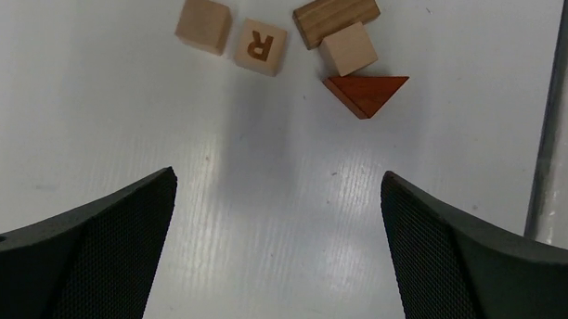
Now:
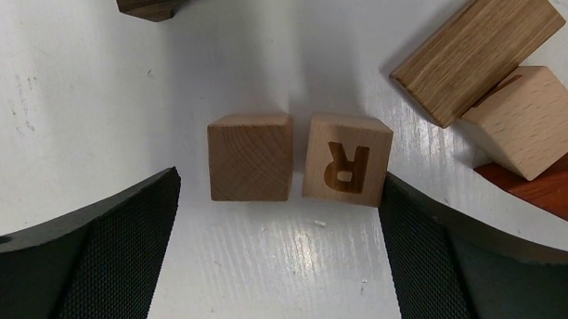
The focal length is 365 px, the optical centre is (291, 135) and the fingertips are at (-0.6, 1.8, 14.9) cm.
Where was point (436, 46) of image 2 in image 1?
[317, 3]
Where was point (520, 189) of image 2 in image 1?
[336, 79]
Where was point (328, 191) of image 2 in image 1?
[247, 57]
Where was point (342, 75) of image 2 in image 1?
[268, 6]
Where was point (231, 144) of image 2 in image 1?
[197, 6]
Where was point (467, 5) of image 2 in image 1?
out of view
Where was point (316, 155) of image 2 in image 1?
[244, 38]
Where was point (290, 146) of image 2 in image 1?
[229, 24]
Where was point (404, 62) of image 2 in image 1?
[301, 8]
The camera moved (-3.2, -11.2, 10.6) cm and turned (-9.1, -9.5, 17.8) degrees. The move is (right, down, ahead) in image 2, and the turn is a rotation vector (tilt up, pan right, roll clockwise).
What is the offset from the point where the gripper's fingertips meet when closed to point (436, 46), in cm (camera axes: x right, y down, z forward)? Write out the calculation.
In image 1: (317, 3)
Lens distortion: small
Corrected for the turn = (317, 3) rotated by (9.1, 9.5, -17.8) degrees = (327, -81)
Disparity in y = -81 - 46 = -127 px
Pixels from centre = -81 - 135 = -216 px
Depth = (focal length · move down - pixels from centre · move ahead) / disparity = (365 · (-11.2) - (-216) · 10.6) / (-127) = (-4088 - (-2289.6)) / (-127) = -1798.4 / (-127) = 14.2 cm
Right of the camera = (x - centre x) · depth / focal length = (436 - 291) · 14.2 / 365 = 5.6 cm
Down from the camera = (y - centre y) · depth / focal length = (46 - 135) · 14.2 / 365 = -3.5 cm
From the fingertips = (right, down, depth) - fingertips = (5.6, -3.5, 14.2) - (-0.6, 1.8, 14.9) = (6.2, -5.3, -0.7) cm
Is that point where the fingertips would close? no
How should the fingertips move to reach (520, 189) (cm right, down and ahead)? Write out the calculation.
In image 1: (336, 79)
Lens distortion: small
Corrected for the turn = (336, 79) rotated by (9.1, 9.5, -17.8) degrees = (371, -6)
Disparity in y = -6 - 189 = -195 px
Pixels from centre = -6 - 135 = -141 px
Depth = (focal length · move down - pixels from centre · move ahead) / disparity = (365 · (-11.2) - (-141) · 10.6) / (-195) = (-4088 - (-1494.6)) / (-195) = -2593.4 / (-195) = 13.3 cm
Right of the camera ≈ 8.5 cm
Down from the camera ≈ 2.0 cm
From the fingertips = (right, down, depth) - fingertips = (8.5, 2.0, 13.3) - (-0.6, 1.8, 14.9) = (9.1, 0.2, -1.6) cm
Is that point where the fingertips would close? no
